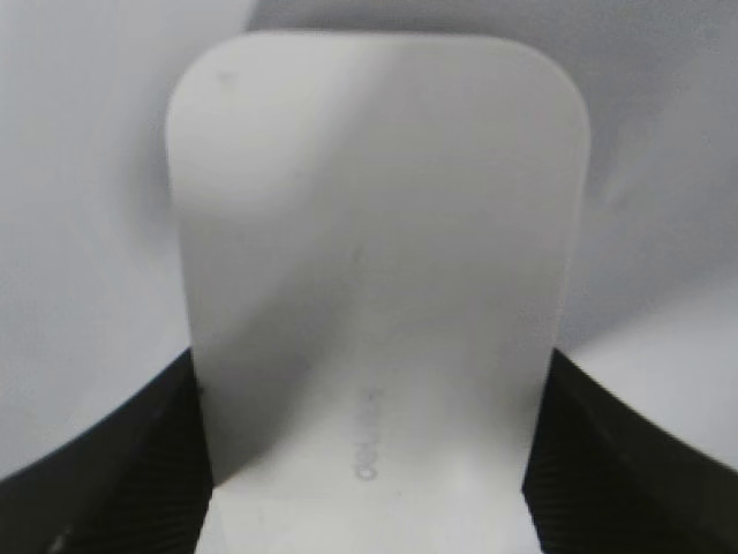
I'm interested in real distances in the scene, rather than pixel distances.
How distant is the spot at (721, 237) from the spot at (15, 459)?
20.2cm

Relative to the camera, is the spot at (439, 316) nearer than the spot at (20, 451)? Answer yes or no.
yes

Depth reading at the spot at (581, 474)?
8.2cm

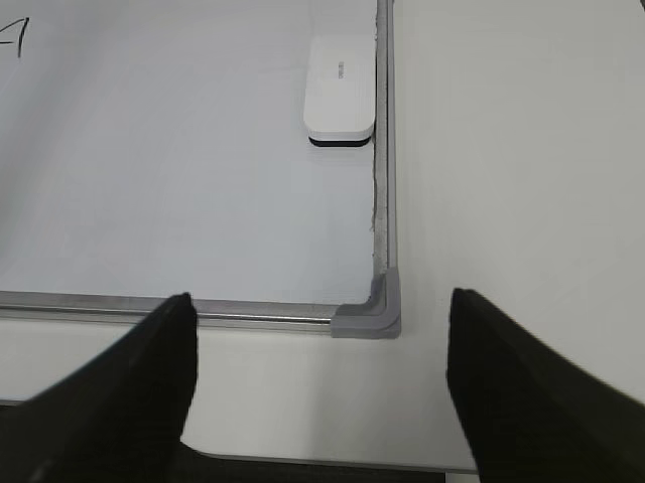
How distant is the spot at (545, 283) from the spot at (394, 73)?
24.7cm

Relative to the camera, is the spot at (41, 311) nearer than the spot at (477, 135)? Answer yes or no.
yes

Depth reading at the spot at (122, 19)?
55.8cm

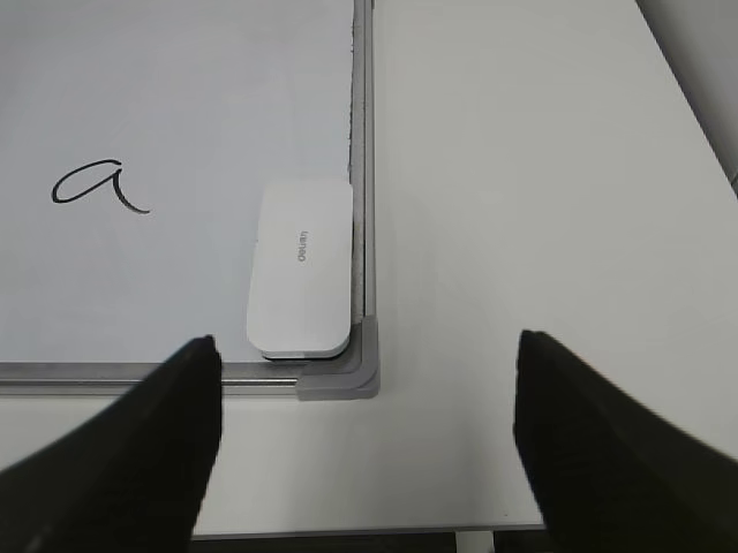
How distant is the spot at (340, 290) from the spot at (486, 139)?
18.7cm

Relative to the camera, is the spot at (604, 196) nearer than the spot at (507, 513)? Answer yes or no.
no

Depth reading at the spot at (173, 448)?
9.4cm

